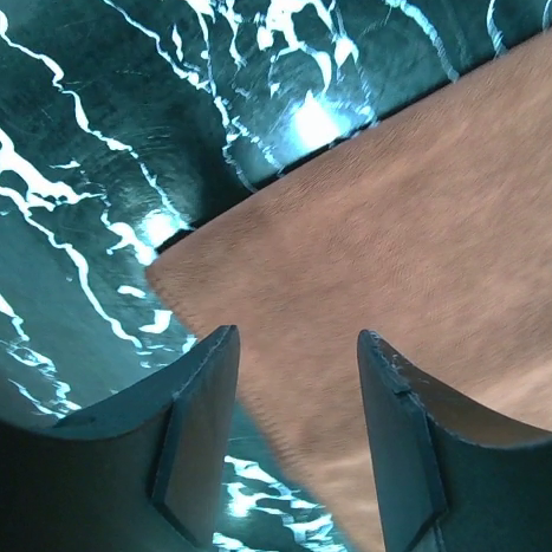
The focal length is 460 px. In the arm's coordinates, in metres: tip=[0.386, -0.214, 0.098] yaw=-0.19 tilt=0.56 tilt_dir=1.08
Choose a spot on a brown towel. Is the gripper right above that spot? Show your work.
Brown towel: pixel (495, 229)
Spot straight below the gripper: (269, 264)
Offset right in the picture ≈ 0.114 m
Offset up in the picture ≈ 0.016 m
Picture right, in the arm's axes = (cos(yaw), sin(yaw)) = (cos(-0.19), sin(-0.19)) = (0.982, -0.189)
Picture up, in the arm's axes = (-sin(yaw), cos(yaw)) = (0.189, 0.982)
Move = offset right × picture right + offset up × picture up = 0.114 × (0.982, -0.189) + 0.016 × (0.189, 0.982) = (0.115, -0.006) m
Goal = tip + move = (0.386, -0.214) + (0.115, -0.006) = (0.501, -0.220) m
Distance to move = √(0.115² + (-0.006)²) = 0.115 m
Lined up (within 0.02 m)? 0.115 ≥ 0.02, so no
